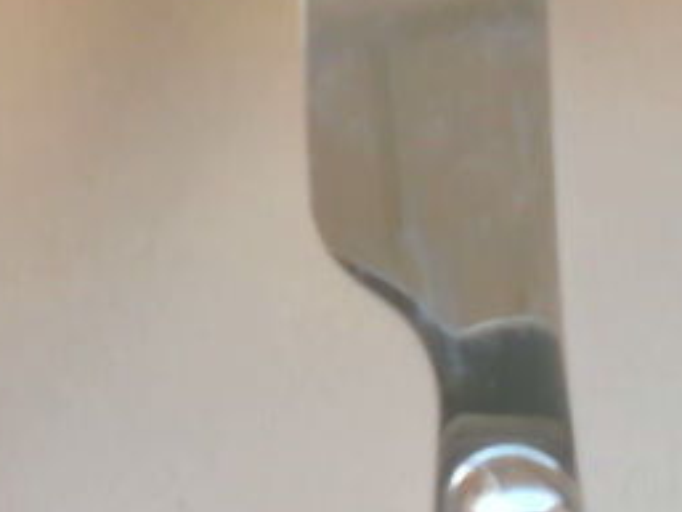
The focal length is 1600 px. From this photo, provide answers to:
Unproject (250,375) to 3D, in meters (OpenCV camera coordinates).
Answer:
(-0.012, 0.016, 0.216)

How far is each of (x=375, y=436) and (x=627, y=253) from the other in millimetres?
44

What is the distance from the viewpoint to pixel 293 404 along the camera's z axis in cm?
21.8

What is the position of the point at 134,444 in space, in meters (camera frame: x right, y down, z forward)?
(-0.027, 0.025, 0.209)

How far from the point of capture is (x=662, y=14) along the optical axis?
0.23m

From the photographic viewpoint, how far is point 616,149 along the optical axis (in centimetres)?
23.0

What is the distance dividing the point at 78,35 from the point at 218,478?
61 mm

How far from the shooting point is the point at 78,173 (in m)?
0.20

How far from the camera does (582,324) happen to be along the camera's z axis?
0.23 m

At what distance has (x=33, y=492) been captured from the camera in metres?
0.20

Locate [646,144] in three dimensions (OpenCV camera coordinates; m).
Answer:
(0.042, -0.016, 0.231)

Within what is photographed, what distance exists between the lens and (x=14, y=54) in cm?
19.2

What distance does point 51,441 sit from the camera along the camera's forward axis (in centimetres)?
20.2

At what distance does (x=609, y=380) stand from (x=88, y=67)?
0.09 metres

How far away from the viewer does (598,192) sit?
23.0cm
